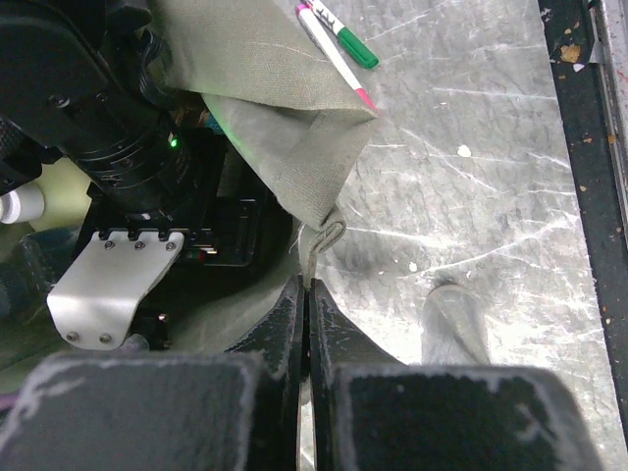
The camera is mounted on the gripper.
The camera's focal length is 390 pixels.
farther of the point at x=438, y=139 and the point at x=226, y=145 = The point at x=438, y=139
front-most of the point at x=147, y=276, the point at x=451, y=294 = The point at x=147, y=276
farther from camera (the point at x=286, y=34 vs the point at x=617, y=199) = The point at x=617, y=199
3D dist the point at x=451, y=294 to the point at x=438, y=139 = 5.1 in
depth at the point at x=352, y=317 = 14.3 in
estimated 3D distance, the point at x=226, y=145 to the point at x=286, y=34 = 4.1 in
